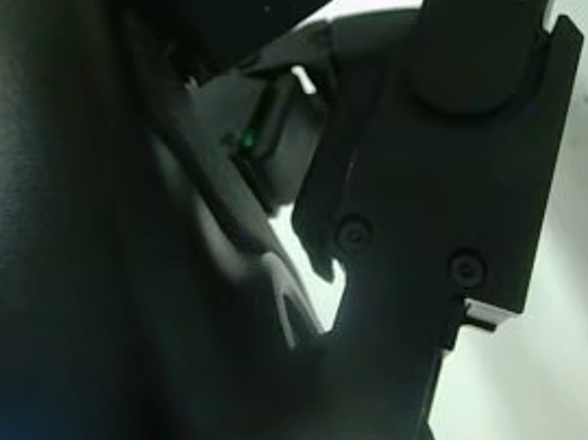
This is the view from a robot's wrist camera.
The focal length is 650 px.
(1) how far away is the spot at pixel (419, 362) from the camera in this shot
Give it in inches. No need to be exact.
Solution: 3 inches.
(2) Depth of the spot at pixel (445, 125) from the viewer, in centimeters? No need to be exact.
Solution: 8 centimeters.
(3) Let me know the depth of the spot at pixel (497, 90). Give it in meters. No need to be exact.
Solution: 0.08 meters.
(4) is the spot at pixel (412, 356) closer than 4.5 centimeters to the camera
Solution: No.
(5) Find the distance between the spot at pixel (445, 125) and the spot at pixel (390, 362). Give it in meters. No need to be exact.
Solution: 0.03 meters.
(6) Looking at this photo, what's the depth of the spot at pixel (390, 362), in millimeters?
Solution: 75 millimeters.
